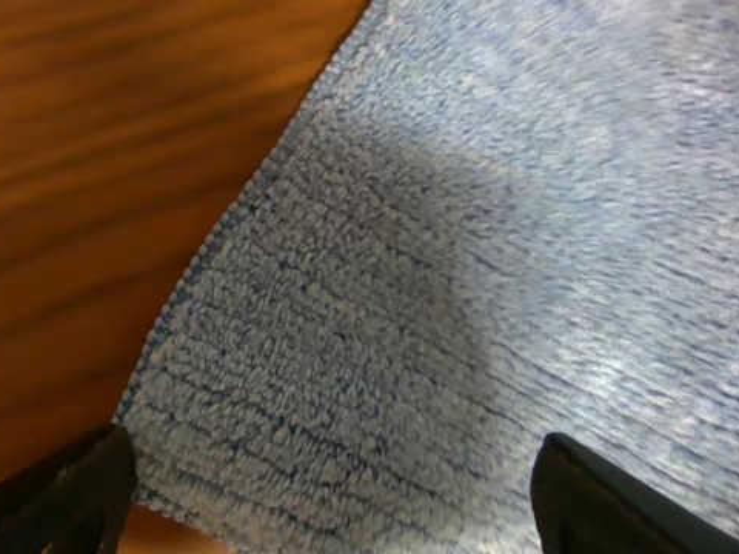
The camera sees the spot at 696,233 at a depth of 5in.
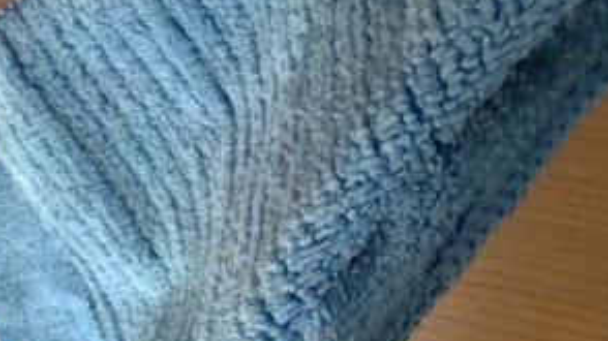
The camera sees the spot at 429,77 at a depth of 5in.
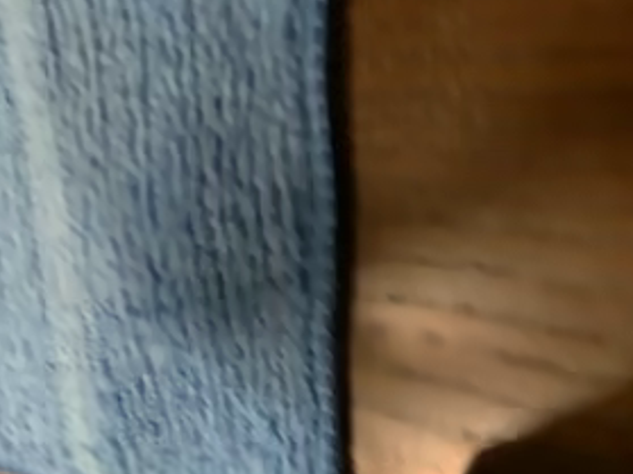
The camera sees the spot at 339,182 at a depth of 4in.
